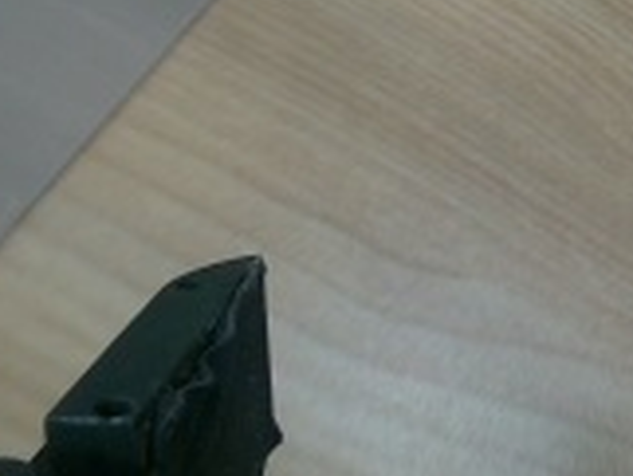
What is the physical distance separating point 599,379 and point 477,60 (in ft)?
0.216

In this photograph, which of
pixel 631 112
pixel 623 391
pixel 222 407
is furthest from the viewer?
pixel 631 112

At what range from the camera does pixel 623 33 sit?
0.165 meters

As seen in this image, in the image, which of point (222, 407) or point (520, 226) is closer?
point (222, 407)

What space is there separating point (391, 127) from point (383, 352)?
4.3 centimetres

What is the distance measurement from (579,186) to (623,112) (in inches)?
0.74

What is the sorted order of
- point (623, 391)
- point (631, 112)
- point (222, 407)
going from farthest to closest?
point (631, 112) > point (623, 391) > point (222, 407)

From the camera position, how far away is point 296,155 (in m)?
0.159

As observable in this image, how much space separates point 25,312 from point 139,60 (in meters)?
0.051

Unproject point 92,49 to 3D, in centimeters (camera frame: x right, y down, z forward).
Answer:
(-4.1, -3.5, 16.9)

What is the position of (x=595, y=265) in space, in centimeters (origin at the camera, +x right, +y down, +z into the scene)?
(5.0, 0.5, 14.6)

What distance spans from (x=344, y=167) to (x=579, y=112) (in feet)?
0.152

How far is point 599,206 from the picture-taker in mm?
151

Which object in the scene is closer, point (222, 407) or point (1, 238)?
point (222, 407)

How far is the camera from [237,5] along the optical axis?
0.564 feet

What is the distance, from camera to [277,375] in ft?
0.470

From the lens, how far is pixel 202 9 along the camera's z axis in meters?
0.172

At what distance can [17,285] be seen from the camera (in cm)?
15.2

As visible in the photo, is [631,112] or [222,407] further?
[631,112]

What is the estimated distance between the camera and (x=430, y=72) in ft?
0.537

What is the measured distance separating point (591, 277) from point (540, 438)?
30mm

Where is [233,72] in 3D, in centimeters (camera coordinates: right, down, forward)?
(-1.5, -3.1, 16.6)

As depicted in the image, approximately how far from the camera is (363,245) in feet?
0.495
